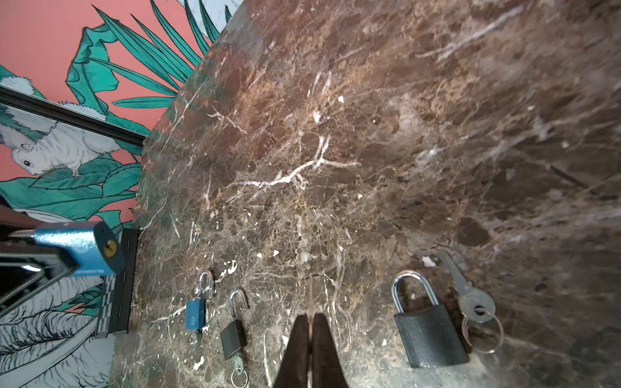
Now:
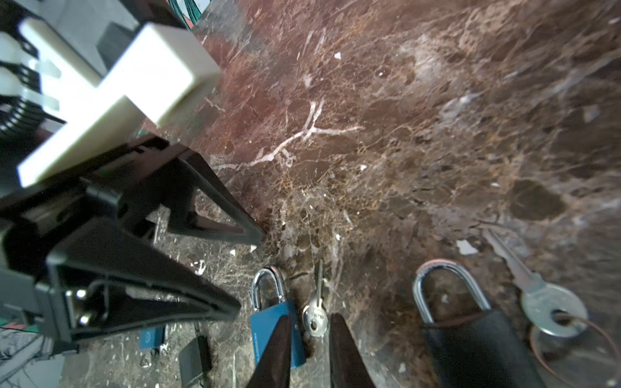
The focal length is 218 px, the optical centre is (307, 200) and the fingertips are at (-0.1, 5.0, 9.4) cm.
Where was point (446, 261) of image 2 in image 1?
[412, 271]
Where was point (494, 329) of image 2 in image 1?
[438, 317]
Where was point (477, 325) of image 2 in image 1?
[428, 315]
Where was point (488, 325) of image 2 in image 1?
[435, 314]
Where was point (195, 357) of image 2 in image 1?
[234, 336]
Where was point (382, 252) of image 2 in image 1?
[372, 262]
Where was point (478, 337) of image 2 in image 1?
[428, 322]
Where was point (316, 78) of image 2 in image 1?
[323, 116]
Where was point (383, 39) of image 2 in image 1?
[376, 91]
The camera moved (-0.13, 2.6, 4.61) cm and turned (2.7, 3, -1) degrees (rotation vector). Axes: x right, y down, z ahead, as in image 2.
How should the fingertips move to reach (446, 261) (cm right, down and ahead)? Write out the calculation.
In image 1: (412, 271)
Lens distortion: small
Corrected for the turn = (412, 271) rotated by (-2.7, -3, 1) degrees = (399, 282)
Shift in x = 399 − 446 = -47 px
Pixels from centre = 399 − 307 = 92 px
Depth = (focal length × move right − pixels from centre × move ahead) / shift = (218 × (-0.13) − 92 × 4.61) / (-47) = (-28.34 − 424.12) / (-47) = -452.46 / (-47) = 9.6 cm
Right of the camera ≈ 6.1 cm
Down from the camera ≈ 2.5 cm
Offset = (right, down, depth) − fingertips = (6.1, 2.5, 9.6) − (-0.1, 5.0, 9.4) = (6.2, -2.5, 0.2) cm
Is that point where the fingertips would close? no
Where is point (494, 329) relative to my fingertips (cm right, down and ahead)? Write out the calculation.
In image 1: (438, 317)
Lens distortion: small
Corrected for the turn = (438, 317) rotated by (-2.7, -3, 1) degrees = (424, 329)
Shift in x = 424 − 494 = -70 px
Pixels from centre = 424 − 307 = 117 px
Depth = (focal length × move right − pixels from centre × move ahead) / shift = (218 × (-0.13) − 117 × 4.61) / (-70) = (-28.34 − 539.37) / (-70) = -567.71 / (-70) = 8.1 cm
Right of the camera ≈ 7.0 cm
Down from the camera ≈ 4.5 cm
Offset = (right, down, depth) − fingertips = (7.0, 4.5, 8.1) − (-0.1, 5.0, 9.4) = (7.1, -0.5, -1.3) cm
Is that point where the fingertips would close? no
